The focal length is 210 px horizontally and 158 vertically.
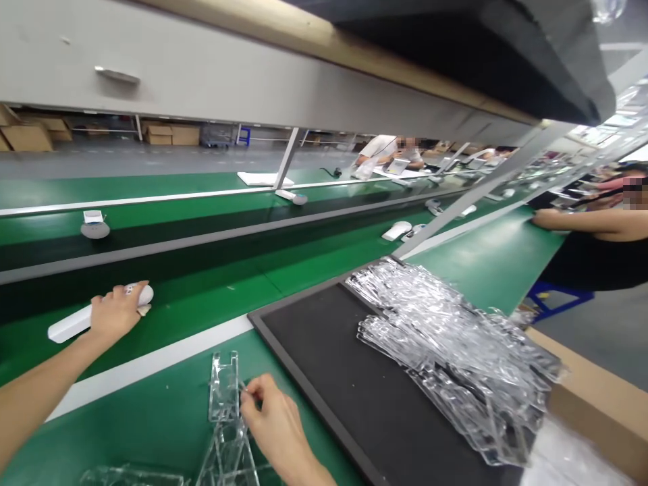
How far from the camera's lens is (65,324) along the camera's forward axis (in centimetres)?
23.5

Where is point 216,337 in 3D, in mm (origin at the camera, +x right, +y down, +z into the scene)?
(-193, 238, 357)

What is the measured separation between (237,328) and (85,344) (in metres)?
0.247

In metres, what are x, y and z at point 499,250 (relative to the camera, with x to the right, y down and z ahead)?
(0.731, 0.041, 1.274)

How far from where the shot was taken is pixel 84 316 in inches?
9.87

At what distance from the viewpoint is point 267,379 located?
30.1 cm

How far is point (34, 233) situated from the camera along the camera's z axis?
37.3 centimetres

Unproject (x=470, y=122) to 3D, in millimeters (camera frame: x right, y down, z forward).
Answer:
(160, -188, 317)

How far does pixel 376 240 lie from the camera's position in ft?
3.179

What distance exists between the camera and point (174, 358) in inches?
11.90

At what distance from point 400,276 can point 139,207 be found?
0.867 metres

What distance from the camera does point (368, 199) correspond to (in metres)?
2.518

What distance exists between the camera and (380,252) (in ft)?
2.920

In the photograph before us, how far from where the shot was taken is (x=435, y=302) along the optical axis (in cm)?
63.4
